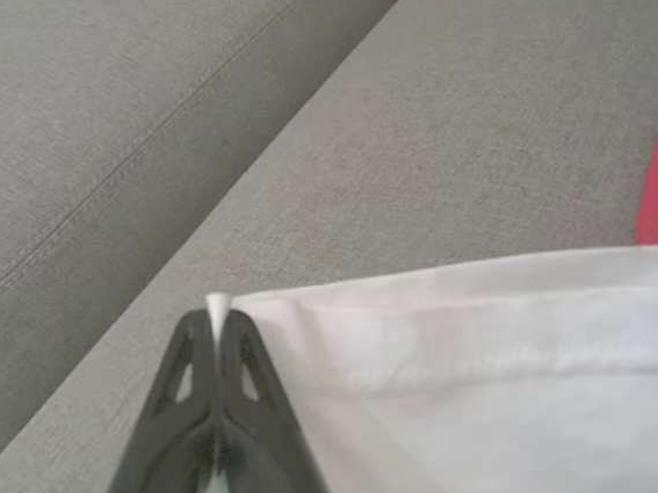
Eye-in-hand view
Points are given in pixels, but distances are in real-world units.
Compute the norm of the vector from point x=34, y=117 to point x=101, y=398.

The distance separating point x=34, y=117 and point x=101, y=398 is roughly 22.3 centimeters.

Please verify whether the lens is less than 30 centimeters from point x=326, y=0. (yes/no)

no

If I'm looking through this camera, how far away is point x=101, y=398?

From the lens, point x=101, y=398 is about 21.7 centimeters away.

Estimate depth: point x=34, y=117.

The estimated depth of point x=34, y=117 from the camera is 34.9 centimeters.

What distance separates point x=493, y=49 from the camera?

The camera sees point x=493, y=49 at a depth of 31.7 centimeters.

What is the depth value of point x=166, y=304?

The depth of point x=166, y=304 is 24.8 centimeters.

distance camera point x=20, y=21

Along the camera's viewing axis, point x=20, y=21 is 40.8 centimeters out.

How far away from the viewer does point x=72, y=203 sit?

The image puts point x=72, y=203 at a depth of 32.9 centimeters.

